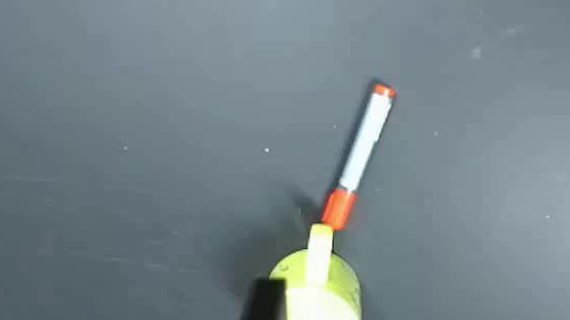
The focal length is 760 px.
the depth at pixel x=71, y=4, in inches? Maybe 25.2in.
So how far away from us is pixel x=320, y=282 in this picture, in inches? That's 23.0in.
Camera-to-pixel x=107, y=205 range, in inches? 26.6in or so.
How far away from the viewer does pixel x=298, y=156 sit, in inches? Roughly 25.6in from the viewpoint.
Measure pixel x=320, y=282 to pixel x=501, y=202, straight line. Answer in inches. Looks like 7.1in.
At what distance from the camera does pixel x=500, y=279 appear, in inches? It's roughly 25.9in from the lens.
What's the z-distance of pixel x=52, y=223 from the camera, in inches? The camera is 27.0in from pixel x=52, y=223.
